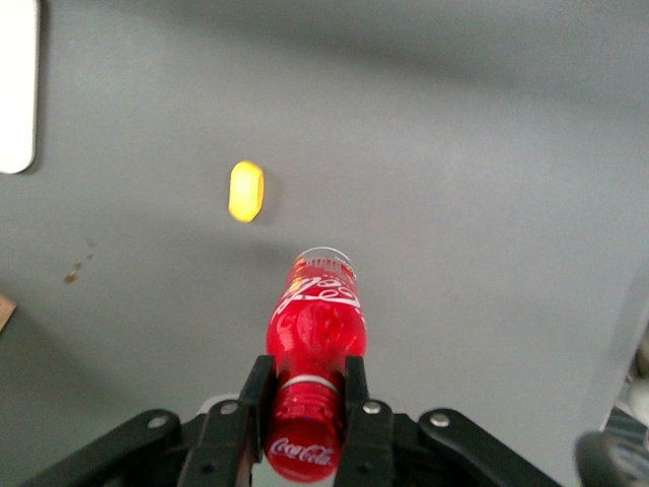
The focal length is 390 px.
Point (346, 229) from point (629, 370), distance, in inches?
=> I'd say 19.3 in.
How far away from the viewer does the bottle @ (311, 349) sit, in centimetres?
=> About 14.6 cm from the camera.
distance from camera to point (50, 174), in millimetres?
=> Around 582 mm.
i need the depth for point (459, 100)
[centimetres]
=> I'd estimate 52.6 cm.
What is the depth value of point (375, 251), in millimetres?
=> Its depth is about 578 mm.
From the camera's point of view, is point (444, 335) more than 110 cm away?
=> no
